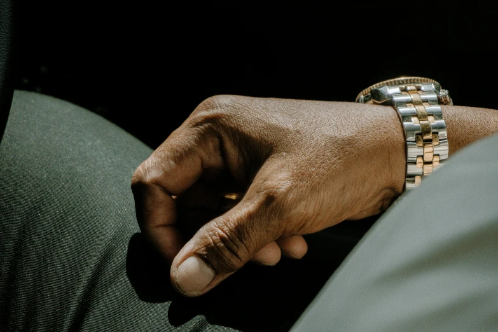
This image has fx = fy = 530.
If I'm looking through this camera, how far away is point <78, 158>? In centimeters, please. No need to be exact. 24 cm
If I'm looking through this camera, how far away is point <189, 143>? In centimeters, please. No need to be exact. 23 cm
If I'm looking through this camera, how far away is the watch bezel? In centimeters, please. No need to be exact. 25 cm
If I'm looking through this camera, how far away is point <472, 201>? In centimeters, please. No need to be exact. 15 cm
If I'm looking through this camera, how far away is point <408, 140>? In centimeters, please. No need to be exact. 23 cm
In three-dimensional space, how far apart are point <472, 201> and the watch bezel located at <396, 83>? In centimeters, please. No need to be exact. 11 cm
